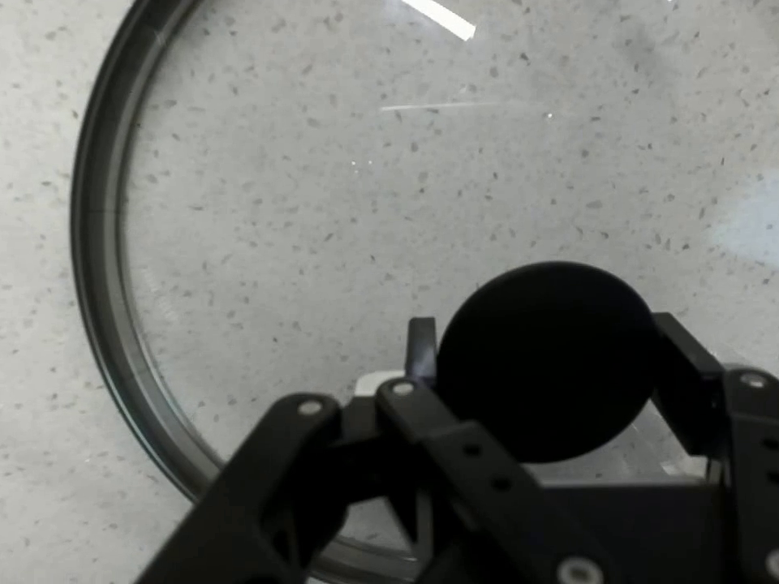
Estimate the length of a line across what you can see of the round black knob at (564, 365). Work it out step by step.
Physical span ≈ 5.4 cm
Opposite edges: (469, 297), (635, 417)
Span in pixels = √((635 − 469)² + (417 − 297)²) = 205 px
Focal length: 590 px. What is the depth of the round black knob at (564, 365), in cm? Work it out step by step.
Distance = focal length × physical span / span in pixels = 590 × 5.4 / 205 = 15.5 cm
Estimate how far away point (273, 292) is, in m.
0.209
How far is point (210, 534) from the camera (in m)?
0.083
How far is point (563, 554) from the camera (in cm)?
7.1
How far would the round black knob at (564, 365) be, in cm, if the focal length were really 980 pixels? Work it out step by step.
Distance = focal length × physical span / span in pixels = 980 × 5.4 / 205 = 25.8 cm
